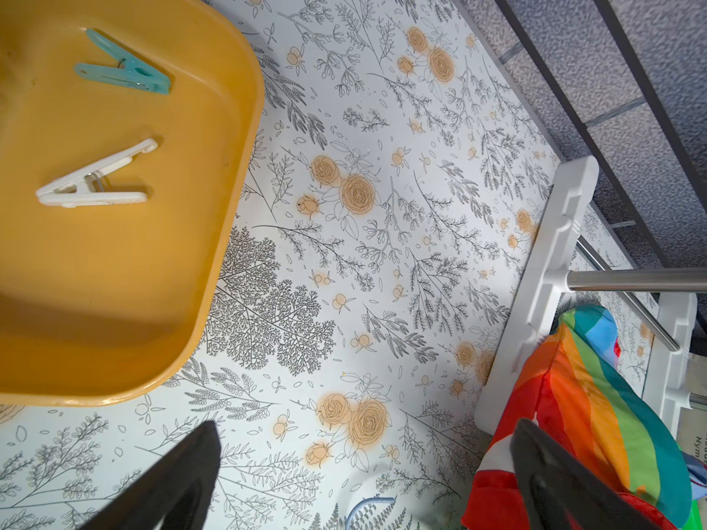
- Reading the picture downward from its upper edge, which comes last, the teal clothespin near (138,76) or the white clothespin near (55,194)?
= the white clothespin
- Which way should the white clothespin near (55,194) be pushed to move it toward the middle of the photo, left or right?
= right
